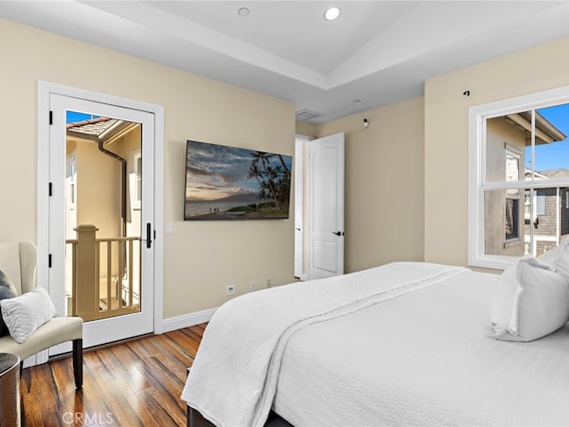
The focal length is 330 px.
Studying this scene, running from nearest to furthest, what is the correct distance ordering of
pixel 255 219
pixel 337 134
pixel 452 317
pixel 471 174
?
pixel 452 317, pixel 471 174, pixel 255 219, pixel 337 134

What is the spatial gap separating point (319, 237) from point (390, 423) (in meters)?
4.41

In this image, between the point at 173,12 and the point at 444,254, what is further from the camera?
the point at 444,254

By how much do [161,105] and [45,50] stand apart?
3.24 ft

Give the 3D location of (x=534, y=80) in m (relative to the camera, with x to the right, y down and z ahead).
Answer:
(2.20, -1.17, 2.94)

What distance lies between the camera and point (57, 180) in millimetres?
2776

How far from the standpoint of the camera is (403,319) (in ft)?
4.25

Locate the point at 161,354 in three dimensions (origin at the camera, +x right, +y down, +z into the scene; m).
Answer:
(-1.04, 1.19, 2.84)

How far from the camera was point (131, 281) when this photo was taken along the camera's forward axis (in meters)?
3.20

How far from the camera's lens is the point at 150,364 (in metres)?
2.64

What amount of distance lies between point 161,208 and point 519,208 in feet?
11.3

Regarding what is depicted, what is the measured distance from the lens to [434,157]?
11.8 ft

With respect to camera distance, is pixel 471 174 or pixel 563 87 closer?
pixel 563 87

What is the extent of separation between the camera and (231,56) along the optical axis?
127 inches

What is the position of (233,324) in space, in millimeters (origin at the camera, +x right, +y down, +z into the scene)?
(-213, 465, 1405)

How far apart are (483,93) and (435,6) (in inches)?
36.6

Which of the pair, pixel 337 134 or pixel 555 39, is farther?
pixel 337 134

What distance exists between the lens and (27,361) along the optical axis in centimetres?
258

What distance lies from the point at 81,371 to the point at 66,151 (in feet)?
5.74

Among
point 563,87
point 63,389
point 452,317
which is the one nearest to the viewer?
point 452,317

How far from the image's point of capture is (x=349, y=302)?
144cm

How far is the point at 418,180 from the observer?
13.9 feet

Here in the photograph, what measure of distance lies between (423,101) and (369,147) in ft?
3.08
